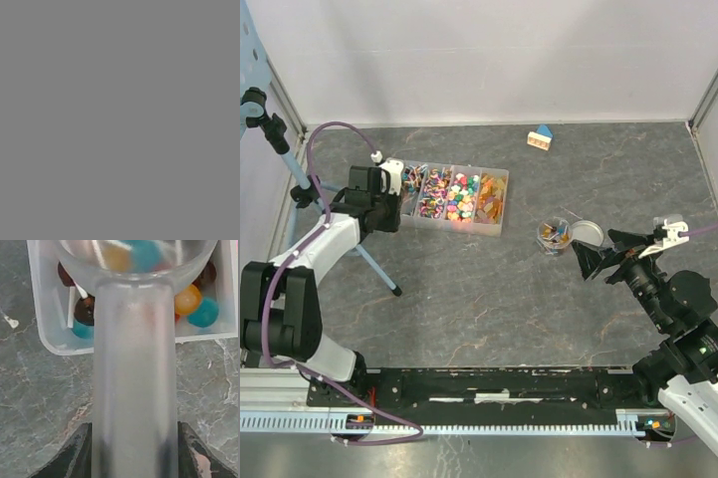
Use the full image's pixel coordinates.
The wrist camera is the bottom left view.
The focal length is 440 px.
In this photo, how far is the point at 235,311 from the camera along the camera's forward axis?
0.158 meters

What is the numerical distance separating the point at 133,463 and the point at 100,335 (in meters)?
0.038

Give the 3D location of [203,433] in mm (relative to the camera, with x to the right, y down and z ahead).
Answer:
(43, 38, 218)

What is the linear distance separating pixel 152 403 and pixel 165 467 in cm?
1.8

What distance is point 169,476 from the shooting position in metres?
0.118

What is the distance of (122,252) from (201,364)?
9.4 cm

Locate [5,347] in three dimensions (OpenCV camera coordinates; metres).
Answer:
(-0.056, -0.005, 0.222)

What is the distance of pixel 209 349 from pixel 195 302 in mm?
40

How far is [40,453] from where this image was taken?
227 millimetres

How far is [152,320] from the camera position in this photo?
0.426 feet

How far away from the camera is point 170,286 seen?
0.137m

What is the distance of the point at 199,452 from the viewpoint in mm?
112

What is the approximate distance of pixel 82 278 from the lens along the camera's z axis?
14.2 centimetres

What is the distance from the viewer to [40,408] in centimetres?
22.4
